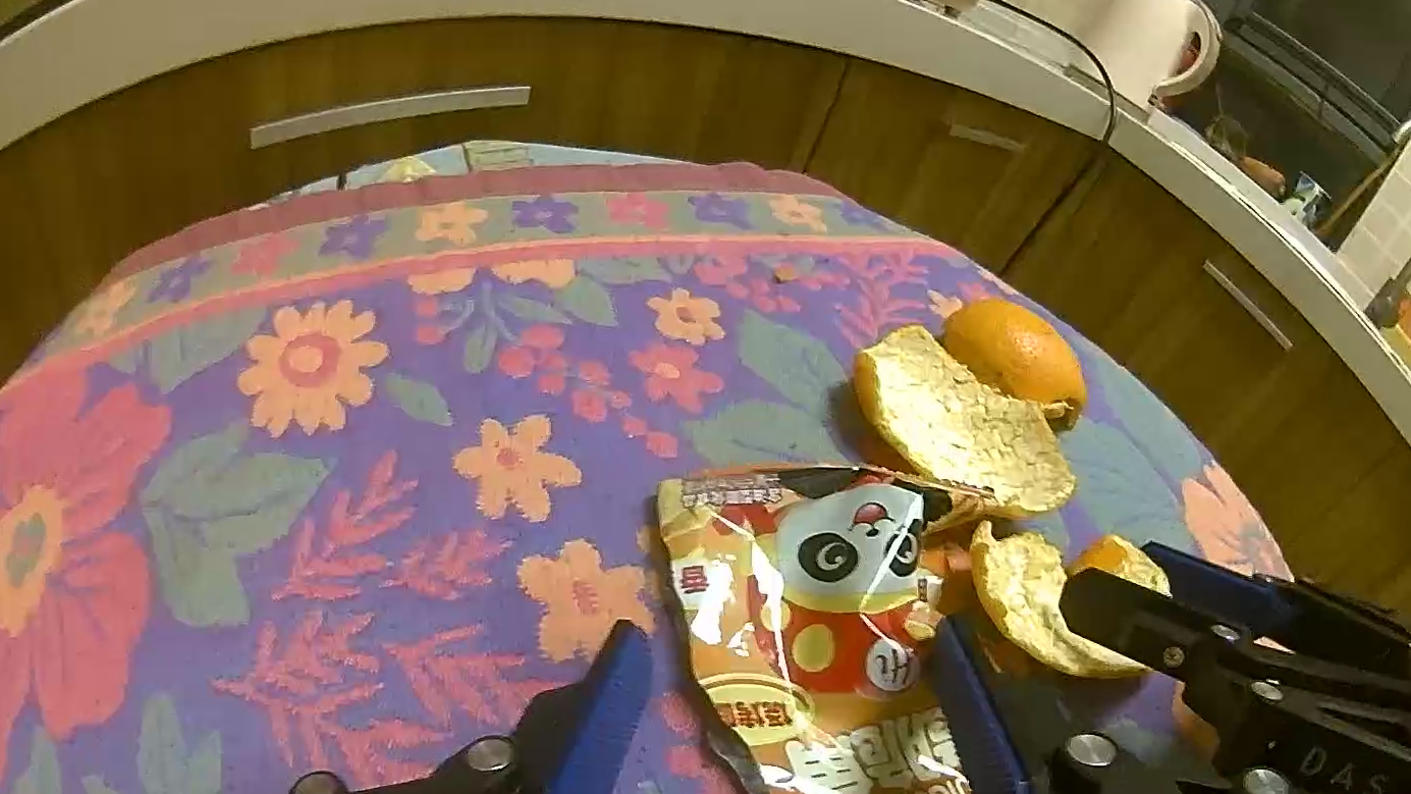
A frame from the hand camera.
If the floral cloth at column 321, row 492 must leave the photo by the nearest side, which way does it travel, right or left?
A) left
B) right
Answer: A) left
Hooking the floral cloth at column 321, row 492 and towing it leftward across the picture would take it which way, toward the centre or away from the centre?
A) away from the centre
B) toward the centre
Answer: A) away from the centre
